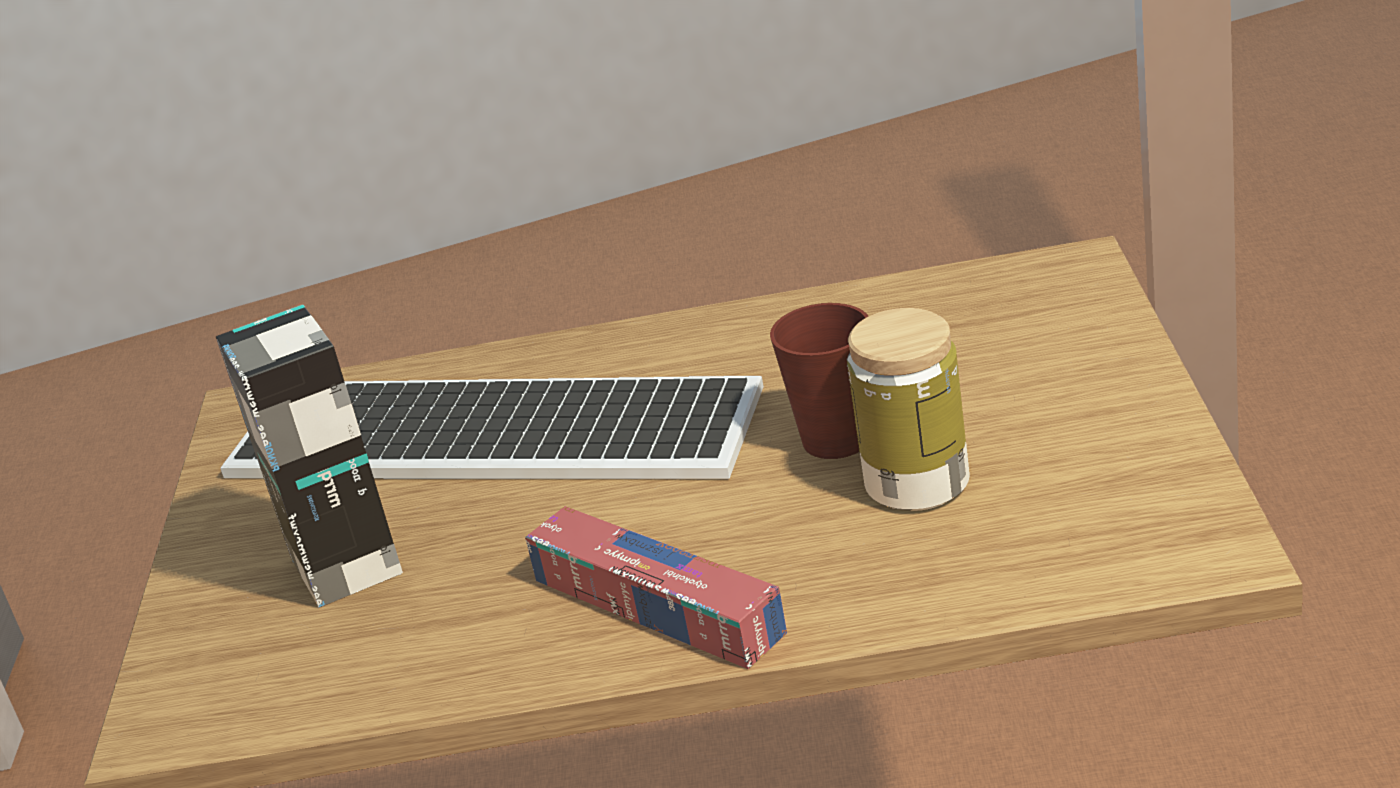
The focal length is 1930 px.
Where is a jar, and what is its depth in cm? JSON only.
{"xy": [908, 409], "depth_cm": 135.0}
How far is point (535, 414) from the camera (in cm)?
157.1
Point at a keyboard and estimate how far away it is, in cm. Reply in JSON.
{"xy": [546, 428], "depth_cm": 155.2}
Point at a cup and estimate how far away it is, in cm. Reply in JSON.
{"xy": [819, 375], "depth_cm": 142.7}
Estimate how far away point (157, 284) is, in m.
3.92
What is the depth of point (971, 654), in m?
1.28
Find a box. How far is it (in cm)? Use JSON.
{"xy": [658, 586], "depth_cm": 130.8}
